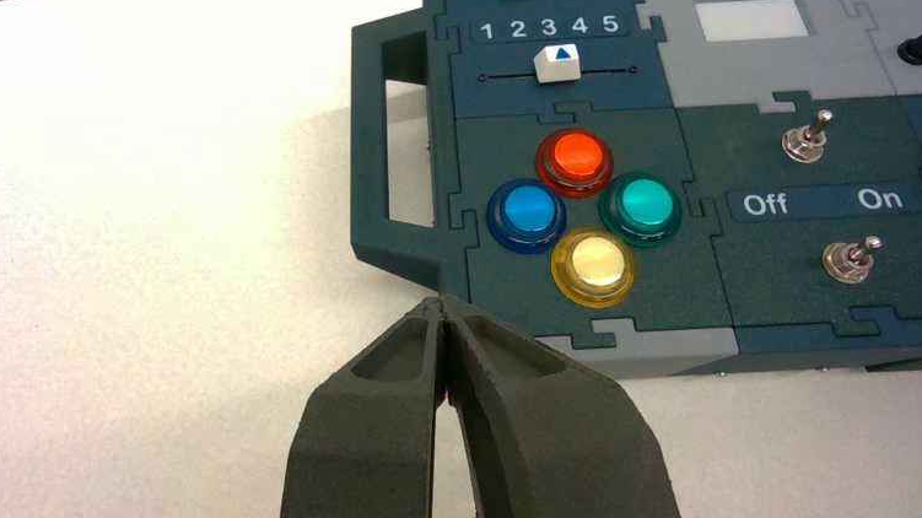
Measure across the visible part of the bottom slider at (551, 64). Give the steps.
True size ~ 2.0 cm
Endpoints: (535, 66), (580, 61)
Size in the image = sqrt((580 - 535)**2 + (66 - 61)**2) = 45 px
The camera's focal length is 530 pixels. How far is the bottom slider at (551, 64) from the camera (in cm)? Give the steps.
Depth = focal length * true size / size in the image = 530 * 2.0 / 45 = 23.6 cm
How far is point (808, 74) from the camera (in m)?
0.243
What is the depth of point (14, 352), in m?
0.295
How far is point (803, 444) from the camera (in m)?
0.262
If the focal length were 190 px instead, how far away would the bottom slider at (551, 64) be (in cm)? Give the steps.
Depth = focal length * true size / size in the image = 190 * 2.0 / 45 = 8.4 cm
